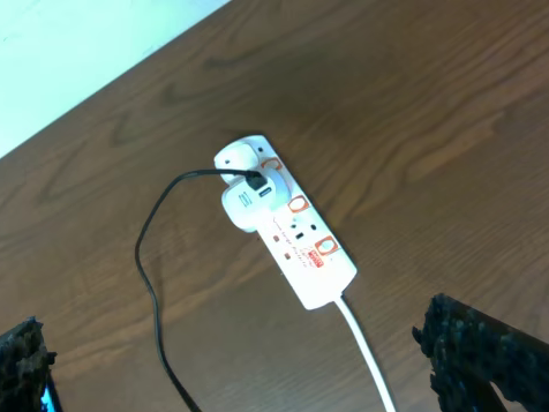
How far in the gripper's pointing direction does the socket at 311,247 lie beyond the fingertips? ~26.5 centimeters.
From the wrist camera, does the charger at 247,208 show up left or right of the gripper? Right.
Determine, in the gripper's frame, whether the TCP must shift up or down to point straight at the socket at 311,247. Down.
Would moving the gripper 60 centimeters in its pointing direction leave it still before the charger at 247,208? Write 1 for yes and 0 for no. 0
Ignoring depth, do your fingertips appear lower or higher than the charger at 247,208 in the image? Lower.
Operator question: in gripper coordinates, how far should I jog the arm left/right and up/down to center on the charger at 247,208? Right by 2.5 centimeters, down by 9.1 centimeters.
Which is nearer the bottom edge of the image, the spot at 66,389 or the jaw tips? The spot at 66,389.
